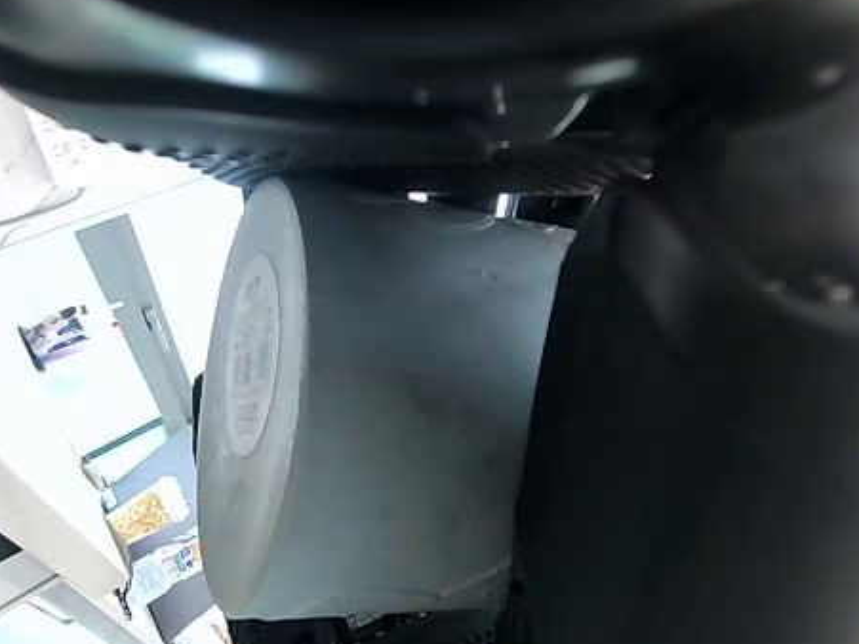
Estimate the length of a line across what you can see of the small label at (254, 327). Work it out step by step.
Actual size ≈ 2.7 cm
Endpoints: (246, 454), (259, 257)
Size in pixels = √((259 - 246)² + (454 - 257)²) = 197 px
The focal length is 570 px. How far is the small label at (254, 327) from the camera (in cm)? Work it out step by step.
Distance from the camera = focal length × actual size / size in pixels = 570 × 2.7 / 197 = 7.8 cm
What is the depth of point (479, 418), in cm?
6.8
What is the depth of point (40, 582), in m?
0.641
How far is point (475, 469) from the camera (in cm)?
6.8
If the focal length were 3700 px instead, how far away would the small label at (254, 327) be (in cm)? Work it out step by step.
Distance from the camera = focal length × actual size / size in pixels = 3700 × 2.7 / 197 = 50.7 cm
